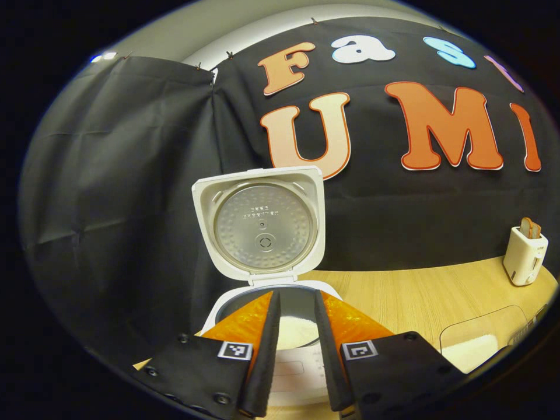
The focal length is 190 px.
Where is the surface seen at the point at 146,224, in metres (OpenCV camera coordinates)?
(-0.482, 0.057, 0.546)

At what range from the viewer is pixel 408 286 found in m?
0.44

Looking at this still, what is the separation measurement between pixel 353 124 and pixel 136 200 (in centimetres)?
76.3

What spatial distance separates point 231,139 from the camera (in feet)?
2.63

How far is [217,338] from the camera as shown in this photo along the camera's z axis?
0.234 ft

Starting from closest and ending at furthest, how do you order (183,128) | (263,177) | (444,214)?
(263,177), (444,214), (183,128)

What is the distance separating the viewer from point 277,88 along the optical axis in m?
0.60

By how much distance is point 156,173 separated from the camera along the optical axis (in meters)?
0.59

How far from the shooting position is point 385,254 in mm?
527

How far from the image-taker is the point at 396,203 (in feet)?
1.51

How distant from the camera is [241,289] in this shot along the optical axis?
363 mm

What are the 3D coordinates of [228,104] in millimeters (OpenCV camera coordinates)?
(-275, -610, 791)

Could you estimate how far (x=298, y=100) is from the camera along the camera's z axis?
550 mm

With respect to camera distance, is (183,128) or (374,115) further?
(183,128)

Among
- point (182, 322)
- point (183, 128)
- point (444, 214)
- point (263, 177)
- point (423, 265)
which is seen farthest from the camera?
point (183, 128)

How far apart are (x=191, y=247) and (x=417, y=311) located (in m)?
0.80

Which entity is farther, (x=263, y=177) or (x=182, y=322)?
(x=182, y=322)

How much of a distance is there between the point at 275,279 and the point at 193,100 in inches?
39.68

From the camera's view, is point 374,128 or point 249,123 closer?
point 374,128

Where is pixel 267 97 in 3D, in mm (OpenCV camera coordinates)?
(-60, -519, 629)

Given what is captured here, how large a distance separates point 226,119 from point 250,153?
0.883ft

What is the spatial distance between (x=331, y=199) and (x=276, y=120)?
0.38 meters

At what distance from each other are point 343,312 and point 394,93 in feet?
1.94
